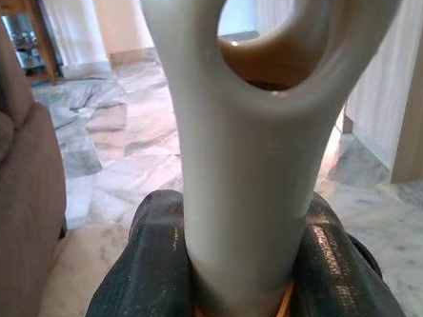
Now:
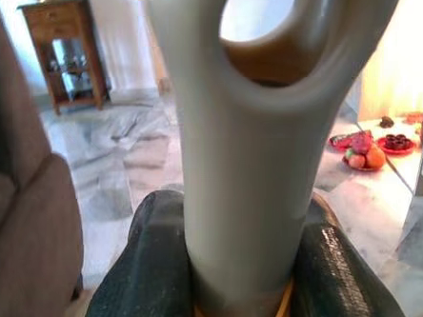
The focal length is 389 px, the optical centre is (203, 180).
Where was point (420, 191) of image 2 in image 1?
[346, 130]
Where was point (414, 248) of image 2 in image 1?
[342, 171]
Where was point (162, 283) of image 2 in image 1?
on the gripper
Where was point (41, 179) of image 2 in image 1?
[33, 120]
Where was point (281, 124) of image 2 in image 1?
on the gripper
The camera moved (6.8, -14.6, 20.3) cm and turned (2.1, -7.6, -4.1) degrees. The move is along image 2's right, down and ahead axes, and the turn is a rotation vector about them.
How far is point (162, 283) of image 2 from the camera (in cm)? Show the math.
In image 1: it moves with the camera, so can't triangulate
Estimated depth ~ 6.3 cm
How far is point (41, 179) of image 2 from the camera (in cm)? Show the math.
In image 1: (33, 120)
Lens distortion: small
With the camera's turn undone = (33, 120) rotated by (-2.1, 7.6, 4.1) degrees = (96, 127)
Disparity in x = 96 - 41 = 55 px
Pixels from centre = 96 - 203 = -107 px
Depth = (focal length * move right - pixels from centre * move ahead) / disparity = (389 * 6.8 - (-107) * 20.3) / 55 = (2645.2 - (-2172.1)) / 55 = 4817.3 / 55 = 87.6 cm
